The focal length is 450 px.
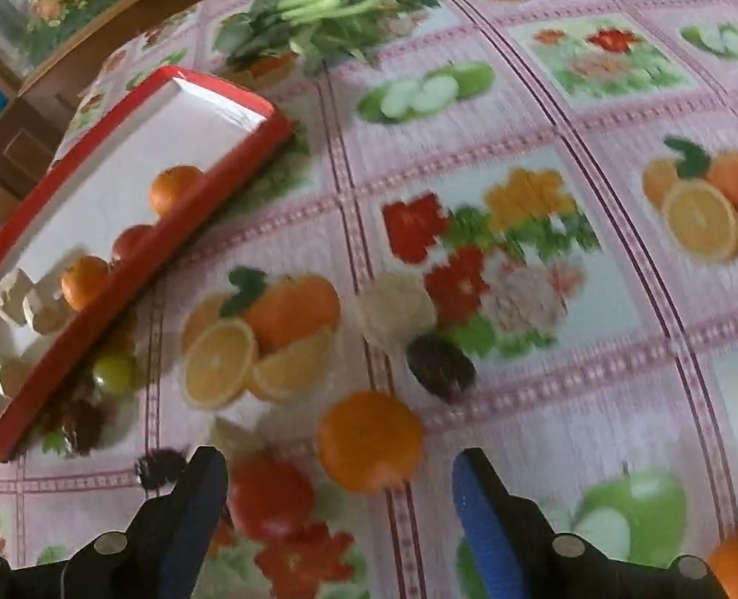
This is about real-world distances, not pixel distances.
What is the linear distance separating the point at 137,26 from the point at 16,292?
3.529ft

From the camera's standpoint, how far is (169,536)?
0.07 m

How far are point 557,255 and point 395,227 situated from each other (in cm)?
7.5

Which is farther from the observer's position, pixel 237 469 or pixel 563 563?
pixel 237 469

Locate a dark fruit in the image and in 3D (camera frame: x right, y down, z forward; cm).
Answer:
[439,367], at (2.5, 2.4, 15.9)

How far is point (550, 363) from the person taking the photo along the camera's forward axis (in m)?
0.16

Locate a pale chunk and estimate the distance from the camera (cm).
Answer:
(397, 306), 16.6 cm

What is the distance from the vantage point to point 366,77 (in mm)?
275

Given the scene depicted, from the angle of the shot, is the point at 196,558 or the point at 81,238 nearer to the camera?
the point at 196,558

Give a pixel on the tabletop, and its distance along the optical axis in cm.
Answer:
[669,320], 15.1 cm

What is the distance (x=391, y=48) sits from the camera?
0.932 feet

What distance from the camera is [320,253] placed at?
21.9 cm

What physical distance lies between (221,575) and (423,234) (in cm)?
17.4

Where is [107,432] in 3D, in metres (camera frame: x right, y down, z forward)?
(-0.143, 0.071, 0.210)

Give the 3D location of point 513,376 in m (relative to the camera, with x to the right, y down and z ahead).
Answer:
(0.055, 0.028, 0.162)

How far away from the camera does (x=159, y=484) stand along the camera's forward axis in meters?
0.18

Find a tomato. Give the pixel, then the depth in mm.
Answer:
[274, 497], 144 mm

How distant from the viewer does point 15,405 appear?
19.9 cm

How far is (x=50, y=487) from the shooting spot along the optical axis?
0.20 m

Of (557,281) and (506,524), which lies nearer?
(506,524)

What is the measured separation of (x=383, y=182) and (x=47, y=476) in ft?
0.85
